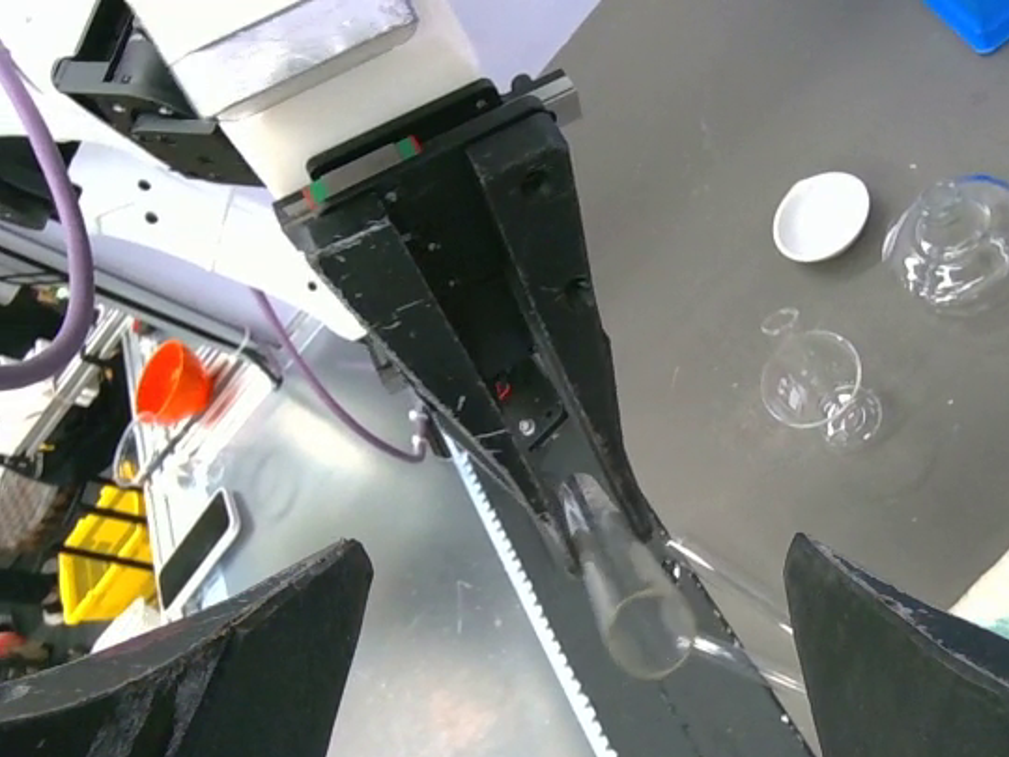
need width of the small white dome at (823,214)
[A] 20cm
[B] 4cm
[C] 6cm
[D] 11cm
C
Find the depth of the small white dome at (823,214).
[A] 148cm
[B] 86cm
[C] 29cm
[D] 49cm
D
